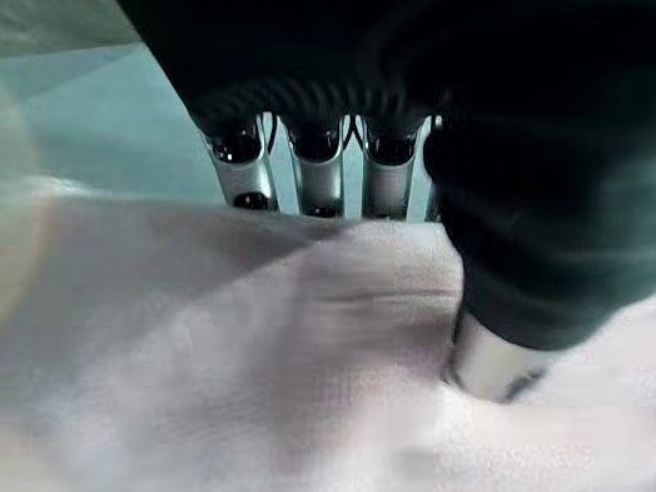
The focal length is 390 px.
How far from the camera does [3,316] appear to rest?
161mm

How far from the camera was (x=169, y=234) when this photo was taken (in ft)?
0.491

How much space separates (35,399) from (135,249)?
5.8 centimetres

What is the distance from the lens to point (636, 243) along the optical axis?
48 millimetres

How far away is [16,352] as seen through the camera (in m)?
0.147

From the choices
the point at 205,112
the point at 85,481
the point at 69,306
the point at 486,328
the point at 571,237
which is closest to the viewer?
the point at 571,237

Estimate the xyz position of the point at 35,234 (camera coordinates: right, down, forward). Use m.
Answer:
(-0.119, -0.004, 0.173)

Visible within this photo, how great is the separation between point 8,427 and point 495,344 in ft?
0.471

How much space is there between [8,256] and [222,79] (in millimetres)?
152

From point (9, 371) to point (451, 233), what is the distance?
155mm

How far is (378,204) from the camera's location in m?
0.123

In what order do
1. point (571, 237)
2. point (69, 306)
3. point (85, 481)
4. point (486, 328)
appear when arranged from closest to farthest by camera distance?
1. point (571, 237)
2. point (486, 328)
3. point (85, 481)
4. point (69, 306)

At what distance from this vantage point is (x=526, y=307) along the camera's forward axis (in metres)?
0.064

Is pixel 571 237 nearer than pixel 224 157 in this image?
Yes

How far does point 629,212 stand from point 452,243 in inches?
1.09

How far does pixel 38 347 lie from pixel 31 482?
1.78 inches

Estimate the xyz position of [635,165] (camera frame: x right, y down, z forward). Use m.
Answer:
(0.034, -0.009, 0.042)

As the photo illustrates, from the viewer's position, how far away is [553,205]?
0.048 meters

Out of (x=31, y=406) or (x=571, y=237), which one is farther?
(x=31, y=406)

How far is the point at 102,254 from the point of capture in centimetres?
15.8

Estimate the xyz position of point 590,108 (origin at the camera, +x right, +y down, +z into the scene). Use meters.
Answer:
(0.028, -0.015, 0.041)

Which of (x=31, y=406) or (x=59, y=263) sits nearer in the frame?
(x=31, y=406)

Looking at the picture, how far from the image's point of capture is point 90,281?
0.156 metres
